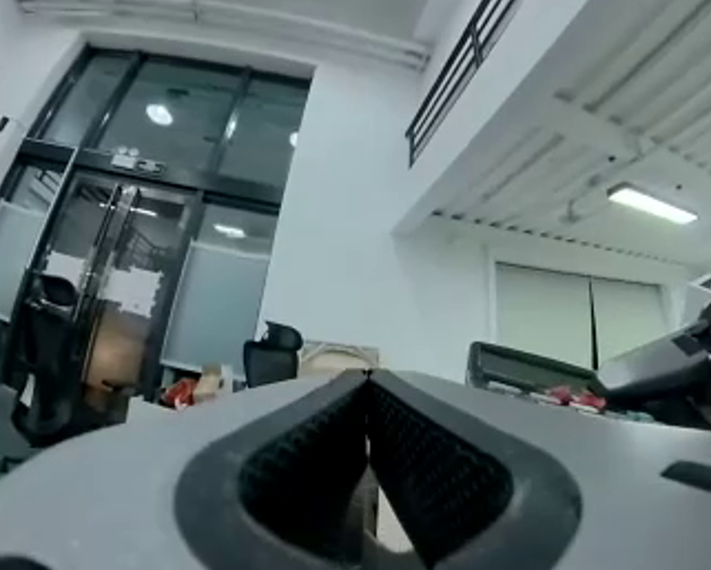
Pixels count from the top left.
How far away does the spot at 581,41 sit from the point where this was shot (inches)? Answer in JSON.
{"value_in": 43}
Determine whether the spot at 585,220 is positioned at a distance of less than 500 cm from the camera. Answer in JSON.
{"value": true}
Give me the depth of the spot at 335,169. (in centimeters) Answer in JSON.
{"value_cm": 344}
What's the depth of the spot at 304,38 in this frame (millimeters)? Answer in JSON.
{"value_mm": 3385}
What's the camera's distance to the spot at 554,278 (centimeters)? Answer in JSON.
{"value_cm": 412}
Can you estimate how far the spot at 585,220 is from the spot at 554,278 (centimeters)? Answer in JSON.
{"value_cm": 98}
